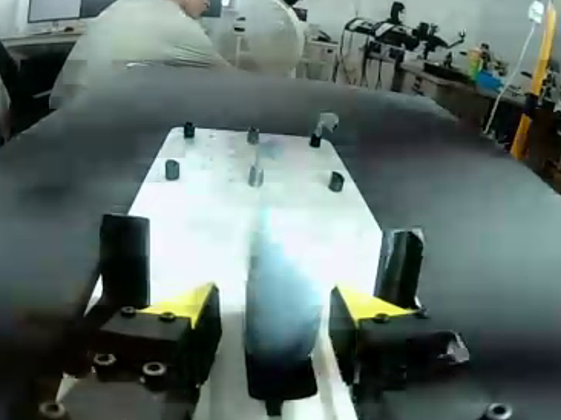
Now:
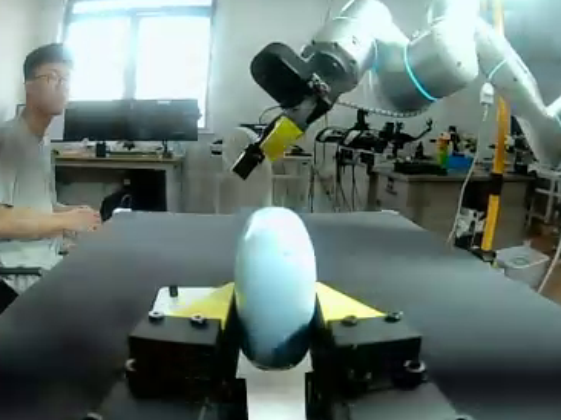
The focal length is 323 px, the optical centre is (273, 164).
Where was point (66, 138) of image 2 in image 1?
[82, 15]
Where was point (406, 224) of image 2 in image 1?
[444, 113]
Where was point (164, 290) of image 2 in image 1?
[177, 131]
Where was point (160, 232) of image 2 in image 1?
[176, 83]
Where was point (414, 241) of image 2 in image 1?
[455, 129]
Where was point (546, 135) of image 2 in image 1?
out of view
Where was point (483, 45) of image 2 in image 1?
out of view
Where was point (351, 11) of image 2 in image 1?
out of view
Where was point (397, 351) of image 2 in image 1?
on the gripper
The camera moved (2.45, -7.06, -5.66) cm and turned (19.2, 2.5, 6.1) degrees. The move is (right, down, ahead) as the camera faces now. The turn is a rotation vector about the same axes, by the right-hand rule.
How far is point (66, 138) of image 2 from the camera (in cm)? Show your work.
In image 1: (82, 15)
Lens distortion: too large to triangulate
Depth ≈ 218.9 cm
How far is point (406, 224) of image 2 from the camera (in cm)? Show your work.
In image 1: (444, 113)
Lens distortion: too large to triangulate
Depth ≈ 67.8 cm
